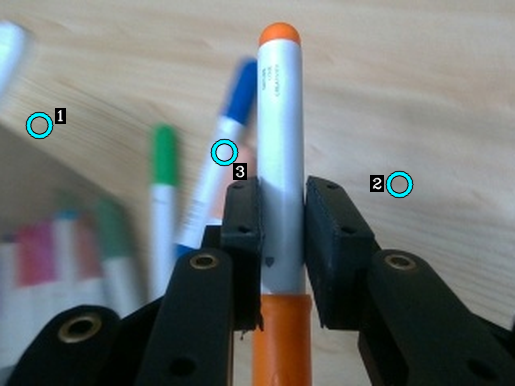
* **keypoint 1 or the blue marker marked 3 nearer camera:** The blue marker marked 3
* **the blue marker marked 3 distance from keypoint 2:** 3.9 in
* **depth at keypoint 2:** 7.2 in
